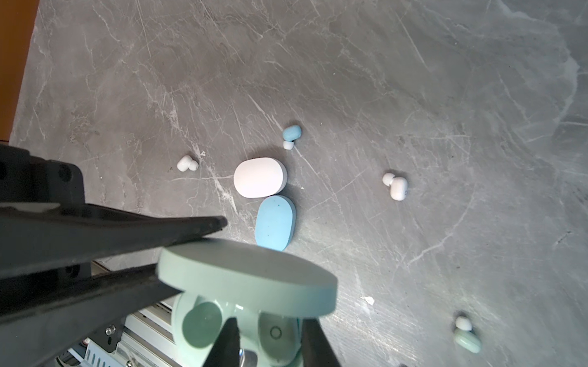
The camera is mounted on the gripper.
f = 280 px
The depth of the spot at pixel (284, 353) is 10.2 cm.
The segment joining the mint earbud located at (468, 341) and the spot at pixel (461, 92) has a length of 21.2 cm.
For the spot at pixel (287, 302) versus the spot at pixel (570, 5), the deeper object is the spot at pixel (570, 5).
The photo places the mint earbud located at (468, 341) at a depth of 26.4 cm.
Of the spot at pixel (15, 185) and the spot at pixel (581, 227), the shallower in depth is the spot at pixel (15, 185).
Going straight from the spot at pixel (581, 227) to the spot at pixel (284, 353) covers 28.8 cm.
